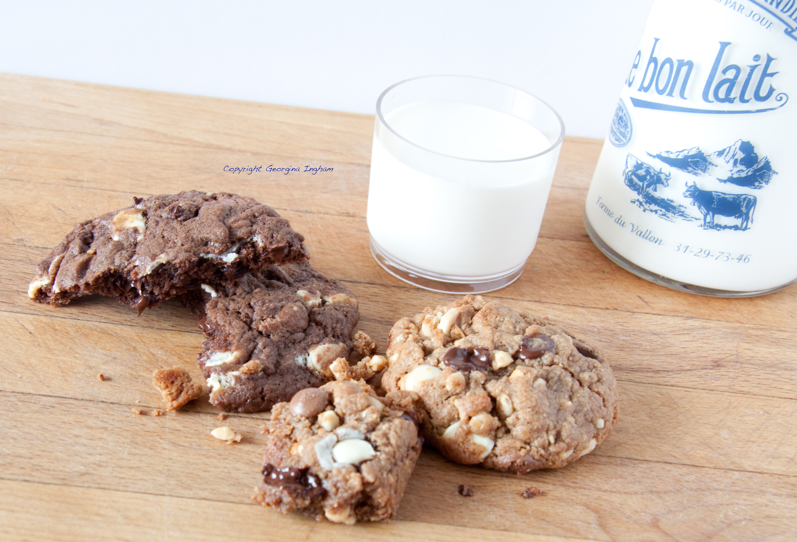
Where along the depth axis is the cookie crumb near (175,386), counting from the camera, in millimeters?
333 millimeters
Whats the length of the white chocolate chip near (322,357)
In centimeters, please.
1.6 centimeters
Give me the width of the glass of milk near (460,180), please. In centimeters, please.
7.0 centimeters
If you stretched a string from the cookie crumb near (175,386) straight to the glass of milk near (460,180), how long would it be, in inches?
5.0 inches
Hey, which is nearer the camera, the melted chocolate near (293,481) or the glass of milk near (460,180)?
the melted chocolate
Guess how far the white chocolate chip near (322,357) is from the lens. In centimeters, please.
34.4 centimeters
